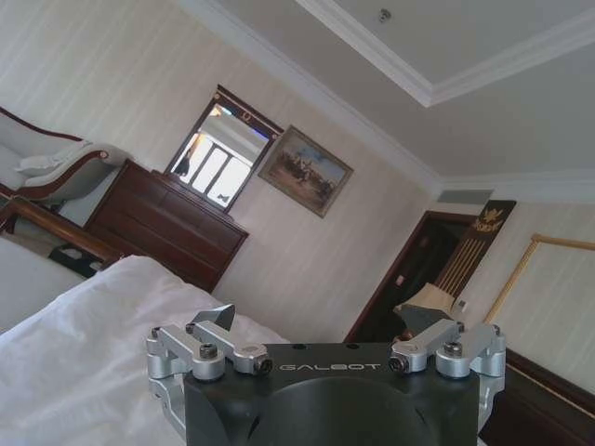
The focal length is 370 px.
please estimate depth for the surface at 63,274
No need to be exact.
1.4 m
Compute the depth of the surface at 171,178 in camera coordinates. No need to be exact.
3.4 m
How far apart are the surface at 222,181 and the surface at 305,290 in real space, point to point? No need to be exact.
1.4 m
